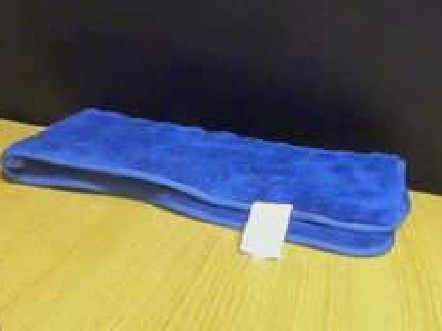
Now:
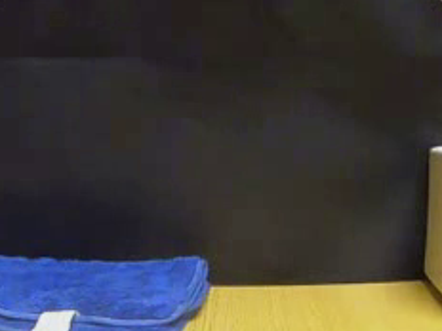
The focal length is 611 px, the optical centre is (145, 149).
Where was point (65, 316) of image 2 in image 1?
[281, 210]
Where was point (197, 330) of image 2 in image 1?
[409, 244]
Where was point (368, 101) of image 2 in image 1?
out of view
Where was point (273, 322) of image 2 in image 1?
out of view
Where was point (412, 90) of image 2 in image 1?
out of view
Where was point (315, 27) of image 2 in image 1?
out of view
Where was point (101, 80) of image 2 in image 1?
out of view
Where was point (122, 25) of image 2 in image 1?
out of view
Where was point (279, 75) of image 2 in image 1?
out of view
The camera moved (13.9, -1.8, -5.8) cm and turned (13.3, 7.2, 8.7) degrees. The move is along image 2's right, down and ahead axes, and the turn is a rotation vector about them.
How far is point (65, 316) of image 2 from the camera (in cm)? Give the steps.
Match in image 1: (281, 210)
Lens distortion: too large to triangulate
Estimated depth ≈ 54.7 cm
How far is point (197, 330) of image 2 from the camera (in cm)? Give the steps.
Match in image 1: (409, 244)
Lens distortion: too large to triangulate
Estimated depth ≈ 55.0 cm
